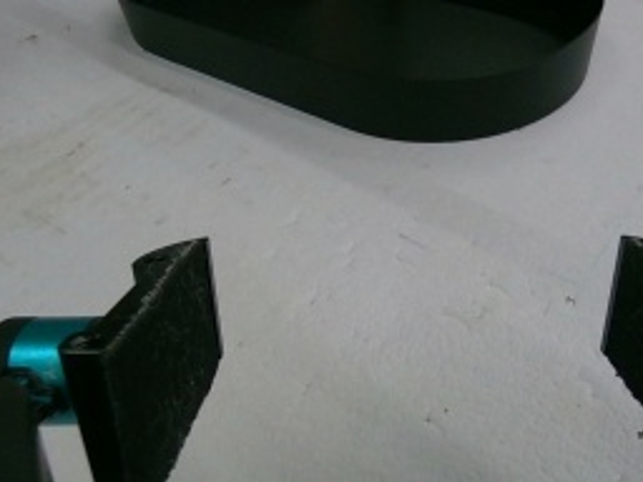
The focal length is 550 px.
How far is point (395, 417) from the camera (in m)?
0.157
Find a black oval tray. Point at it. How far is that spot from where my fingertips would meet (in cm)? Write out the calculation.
Where the fingertips would meet: pixel (411, 332), depth: about 11.2 cm
Black oval tray: pixel (403, 86), depth: about 22.2 cm
Ahead = object depth - fingertip depth = 22.2 - 11.2 = 11.0 cm
Right of the fingertips: about 0.5 cm
Down from the fingertips: about -9.4 cm
Straight-line distance = sqrt(ahead^2 + right^2 + down^2) = sqrt(11.0^2 + 0.5^2 + (-9.4)^2) = 14.5 cm
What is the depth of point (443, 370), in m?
0.166
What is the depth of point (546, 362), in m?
0.165
